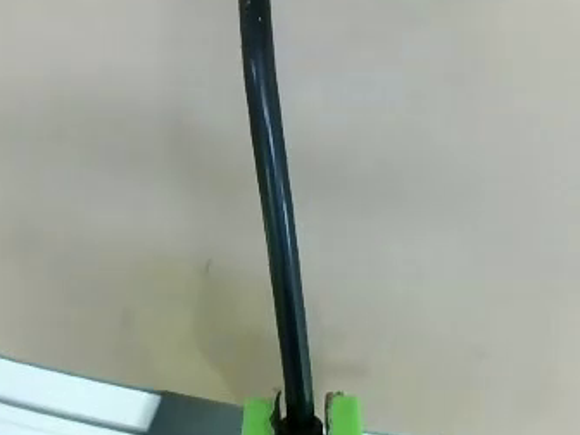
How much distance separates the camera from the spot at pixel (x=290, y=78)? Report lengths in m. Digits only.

0.192

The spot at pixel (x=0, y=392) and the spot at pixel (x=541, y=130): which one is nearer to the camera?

spot at pixel (x=541, y=130)

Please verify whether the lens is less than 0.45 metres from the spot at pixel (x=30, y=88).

yes

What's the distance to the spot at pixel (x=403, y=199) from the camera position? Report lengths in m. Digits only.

0.201

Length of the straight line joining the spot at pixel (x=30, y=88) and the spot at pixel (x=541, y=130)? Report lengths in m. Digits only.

0.168

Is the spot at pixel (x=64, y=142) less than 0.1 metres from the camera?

no

